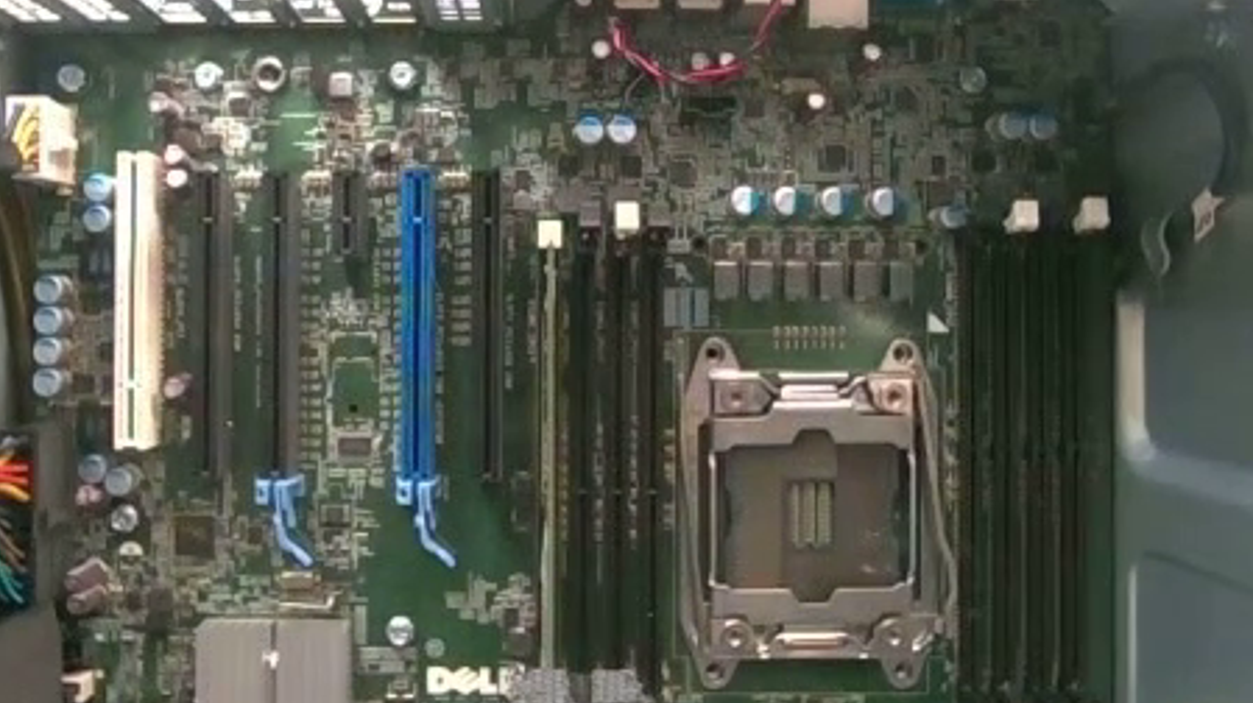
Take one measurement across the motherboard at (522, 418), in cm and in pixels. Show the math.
True span ~ 31.0 cm
Opposite edges: (76, 418), (1109, 418)
Span in the image = 1109 - 76 = 1033 px
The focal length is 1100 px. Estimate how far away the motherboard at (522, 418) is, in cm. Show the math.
Depth = focal length * true span / span in the image = 1100 * 31.0 / 1033 = 33.0 cm
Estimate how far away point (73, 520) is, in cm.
32.4
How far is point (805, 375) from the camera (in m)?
0.325
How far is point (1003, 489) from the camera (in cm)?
32.6
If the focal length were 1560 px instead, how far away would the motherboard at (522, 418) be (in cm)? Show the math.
Depth = focal length * true span / span in the image = 1560 * 31.0 / 1033 = 46.8 cm
